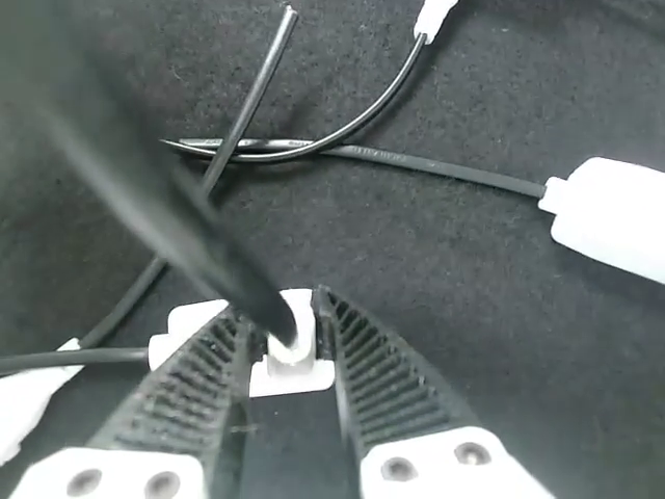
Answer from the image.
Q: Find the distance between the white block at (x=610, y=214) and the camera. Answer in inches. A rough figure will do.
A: 6in from the camera.
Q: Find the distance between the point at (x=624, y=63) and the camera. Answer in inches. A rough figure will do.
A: 7in from the camera.
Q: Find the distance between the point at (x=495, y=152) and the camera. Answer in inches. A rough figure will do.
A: 7in from the camera.
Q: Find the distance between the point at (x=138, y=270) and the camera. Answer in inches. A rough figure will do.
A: 6in from the camera.
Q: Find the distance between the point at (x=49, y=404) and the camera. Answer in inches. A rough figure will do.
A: 6in from the camera.
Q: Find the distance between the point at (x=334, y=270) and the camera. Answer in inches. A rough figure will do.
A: 6in from the camera.
